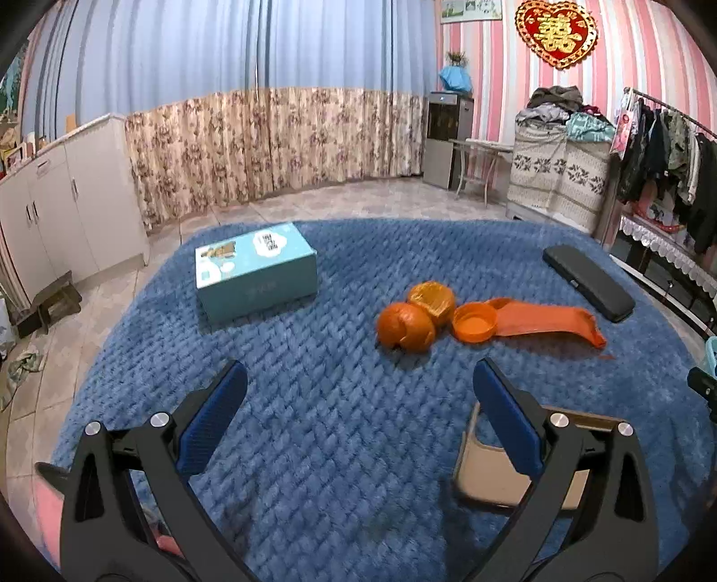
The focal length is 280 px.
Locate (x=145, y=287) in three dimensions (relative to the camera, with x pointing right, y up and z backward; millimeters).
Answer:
(-257, -3, -262)

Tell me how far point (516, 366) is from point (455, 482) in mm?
111

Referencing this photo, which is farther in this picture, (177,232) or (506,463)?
(177,232)

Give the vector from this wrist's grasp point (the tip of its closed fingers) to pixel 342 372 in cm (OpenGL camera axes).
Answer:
(-1.1, -2.8, -6.0)

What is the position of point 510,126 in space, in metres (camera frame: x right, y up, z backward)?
(1.452, 1.521, -2.037)

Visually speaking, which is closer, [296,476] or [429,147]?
[296,476]

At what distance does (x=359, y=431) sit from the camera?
153mm

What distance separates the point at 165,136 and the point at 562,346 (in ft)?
7.610

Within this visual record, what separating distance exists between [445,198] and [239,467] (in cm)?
253.2

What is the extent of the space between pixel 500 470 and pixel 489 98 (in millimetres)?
3028

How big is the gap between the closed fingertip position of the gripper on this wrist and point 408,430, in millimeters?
68

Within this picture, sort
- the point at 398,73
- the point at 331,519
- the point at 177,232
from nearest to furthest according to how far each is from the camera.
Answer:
the point at 331,519 < the point at 177,232 < the point at 398,73

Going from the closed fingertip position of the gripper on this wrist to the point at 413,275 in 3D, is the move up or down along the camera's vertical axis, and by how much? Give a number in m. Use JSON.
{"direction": "up", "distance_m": 0.045}

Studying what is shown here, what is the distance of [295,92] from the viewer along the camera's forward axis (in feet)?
6.047

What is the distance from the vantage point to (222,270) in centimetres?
21.5

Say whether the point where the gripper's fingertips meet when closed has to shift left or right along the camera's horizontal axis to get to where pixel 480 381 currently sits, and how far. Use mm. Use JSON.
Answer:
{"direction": "right", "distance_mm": 49}

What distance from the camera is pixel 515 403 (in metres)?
0.073

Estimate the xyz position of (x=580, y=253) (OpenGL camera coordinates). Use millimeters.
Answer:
(337, 48, -319)

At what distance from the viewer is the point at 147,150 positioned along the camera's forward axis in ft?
4.574

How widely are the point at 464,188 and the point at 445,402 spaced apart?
2753mm

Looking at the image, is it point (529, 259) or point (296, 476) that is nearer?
point (296, 476)

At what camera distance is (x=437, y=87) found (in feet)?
7.657

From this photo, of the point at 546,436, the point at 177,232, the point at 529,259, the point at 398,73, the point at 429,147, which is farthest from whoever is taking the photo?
the point at 429,147

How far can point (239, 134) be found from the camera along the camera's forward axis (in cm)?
175.8

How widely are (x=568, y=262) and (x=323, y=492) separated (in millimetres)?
382

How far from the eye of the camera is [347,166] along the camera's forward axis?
250.9 cm

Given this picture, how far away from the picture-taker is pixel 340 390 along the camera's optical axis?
0.178 m
